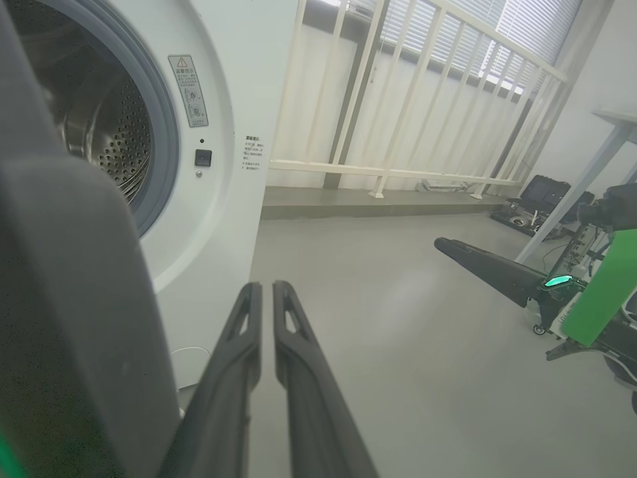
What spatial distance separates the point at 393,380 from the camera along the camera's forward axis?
829 mm

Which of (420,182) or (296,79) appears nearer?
(296,79)

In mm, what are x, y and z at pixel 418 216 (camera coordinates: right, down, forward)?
(603, -137, 2102)

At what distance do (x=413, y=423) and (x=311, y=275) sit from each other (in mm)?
569

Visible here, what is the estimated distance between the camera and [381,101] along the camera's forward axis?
5.564 feet

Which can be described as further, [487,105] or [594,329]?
[487,105]

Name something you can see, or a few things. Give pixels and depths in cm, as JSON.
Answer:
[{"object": "railing", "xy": [383, 172], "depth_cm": 189.8}]

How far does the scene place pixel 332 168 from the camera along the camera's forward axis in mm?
1728

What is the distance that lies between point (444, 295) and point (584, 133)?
188.1 centimetres

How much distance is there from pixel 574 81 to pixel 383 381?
262.9 centimetres

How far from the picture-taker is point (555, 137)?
8.198ft

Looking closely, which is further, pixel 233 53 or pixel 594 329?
pixel 233 53

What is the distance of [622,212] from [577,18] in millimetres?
2720

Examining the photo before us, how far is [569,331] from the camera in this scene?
0.235 m

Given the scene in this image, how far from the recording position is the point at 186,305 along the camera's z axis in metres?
0.501

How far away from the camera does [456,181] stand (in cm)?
231.5

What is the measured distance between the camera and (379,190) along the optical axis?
192.0 centimetres

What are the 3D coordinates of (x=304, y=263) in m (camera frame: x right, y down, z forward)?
(-0.053, 0.095, 1.236)
